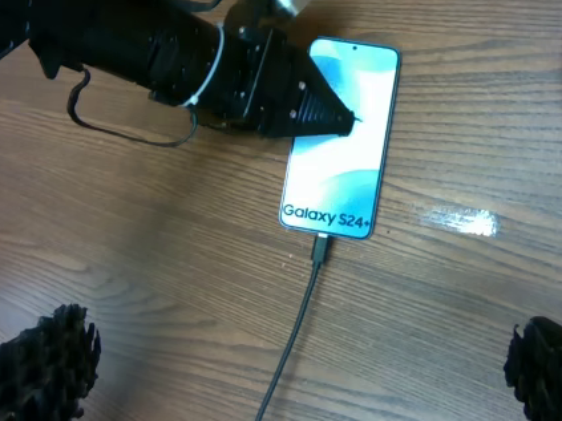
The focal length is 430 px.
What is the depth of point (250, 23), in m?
0.290
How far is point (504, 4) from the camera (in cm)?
32.9
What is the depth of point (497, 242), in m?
0.314
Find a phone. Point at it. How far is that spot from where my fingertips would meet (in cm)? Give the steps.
Where the fingertips would meet: pixel (312, 338), depth ≈ 9.5 cm
Phone: pixel (334, 179), depth ≈ 36.0 cm
Ahead = object depth − fingertip depth = 36.0 − 9.5 = 26.5 cm
Right of the fingertips ≈ 1.7 cm
Down from the fingertips ≈ -3.5 cm
Straight-line distance = √(ahead² + right² + down²) = √(26.5² + 1.7² + (-3.5)²) = 26.8 cm
